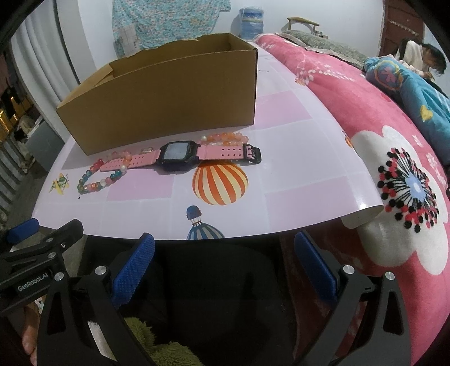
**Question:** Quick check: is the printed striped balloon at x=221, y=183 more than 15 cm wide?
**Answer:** no

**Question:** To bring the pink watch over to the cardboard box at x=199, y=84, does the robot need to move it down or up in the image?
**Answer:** up

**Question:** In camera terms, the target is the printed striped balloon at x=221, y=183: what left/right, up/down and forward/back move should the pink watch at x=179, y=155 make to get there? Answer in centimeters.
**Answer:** 4.9 cm to the right / 3.3 cm down / 0.8 cm back

